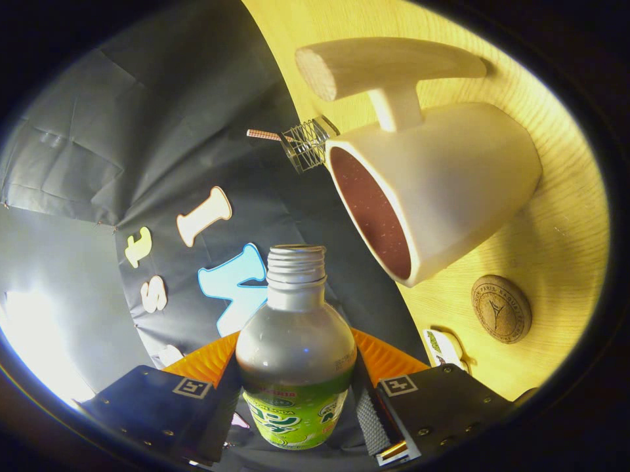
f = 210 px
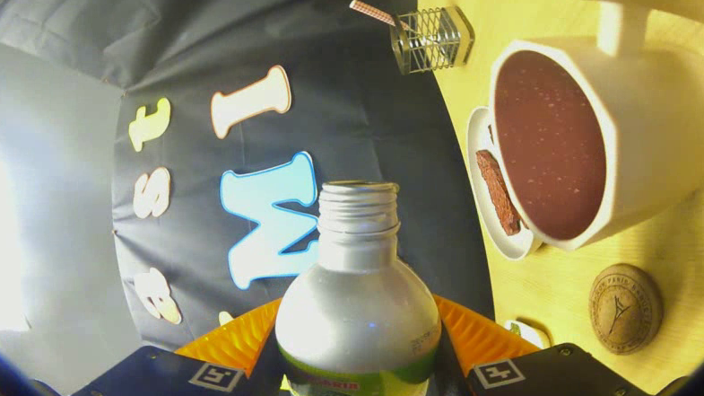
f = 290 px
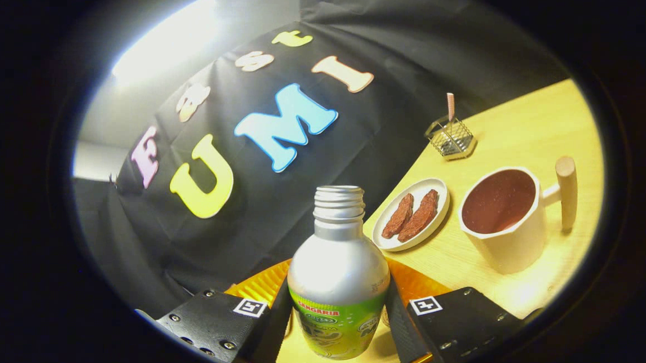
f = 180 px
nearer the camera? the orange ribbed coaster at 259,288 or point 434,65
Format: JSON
{"result": "orange ribbed coaster at 259,288"}
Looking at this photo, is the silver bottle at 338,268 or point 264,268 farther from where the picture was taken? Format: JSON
{"result": "point 264,268"}
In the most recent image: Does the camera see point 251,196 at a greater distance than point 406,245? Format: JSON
{"result": true}
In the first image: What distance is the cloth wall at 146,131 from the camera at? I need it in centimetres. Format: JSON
{"result_cm": 56.1}
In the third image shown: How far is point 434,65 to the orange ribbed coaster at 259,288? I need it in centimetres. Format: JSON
{"result_cm": 97.0}
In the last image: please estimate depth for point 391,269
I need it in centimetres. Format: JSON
{"result_cm": 10.8}
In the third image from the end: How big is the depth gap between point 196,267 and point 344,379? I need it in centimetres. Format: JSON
{"result_cm": 62.2}
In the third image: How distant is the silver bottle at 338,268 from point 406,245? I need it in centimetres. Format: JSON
{"result_cm": 20.3}
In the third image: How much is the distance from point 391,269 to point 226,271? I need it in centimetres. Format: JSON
{"result_cm": 69.3}
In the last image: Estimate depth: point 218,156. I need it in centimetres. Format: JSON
{"result_cm": 61.1}
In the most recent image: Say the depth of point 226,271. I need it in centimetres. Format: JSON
{"result_cm": 55.1}
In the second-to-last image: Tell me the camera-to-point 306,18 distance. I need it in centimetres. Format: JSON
{"result_cm": 70.0}
